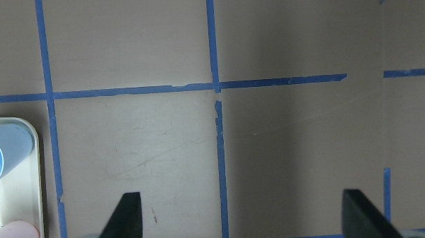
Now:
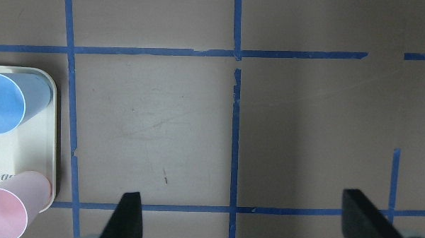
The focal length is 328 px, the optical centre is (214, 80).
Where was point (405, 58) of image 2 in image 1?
[385, 76]
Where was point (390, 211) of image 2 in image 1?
hidden
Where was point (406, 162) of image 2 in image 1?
[398, 180]
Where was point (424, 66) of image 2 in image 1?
[405, 83]
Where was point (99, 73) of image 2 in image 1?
[79, 116]
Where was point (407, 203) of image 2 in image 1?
[404, 222]
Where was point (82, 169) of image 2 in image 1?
[70, 215]
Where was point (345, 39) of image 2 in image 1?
[322, 63]
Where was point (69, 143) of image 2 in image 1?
[54, 189]
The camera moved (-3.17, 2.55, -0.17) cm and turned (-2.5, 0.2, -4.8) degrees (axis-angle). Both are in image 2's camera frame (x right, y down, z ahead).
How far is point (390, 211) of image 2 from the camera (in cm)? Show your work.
Same point in image 1: hidden, so can't triangulate
Estimated depth ~ 50.0 cm
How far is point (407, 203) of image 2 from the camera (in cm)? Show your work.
Same point in image 1: (404, 222)
Lens distortion: small
With the camera's turn undone = (404, 222) rotated by (2.5, -0.2, 4.8) degrees = (387, 220)
Disparity in x = 387 - 407 = -20 px
Pixels from centre = 387 - 214 = 173 px
Depth = (focal length * move right - pixels from centre * move ahead) / disparity = (328 * (-3.17) - 173 * (-0.17)) / (-20) = (-1039.76 - (-29.41)) / (-20) = -1010.35 / (-20) = 50.5 cm
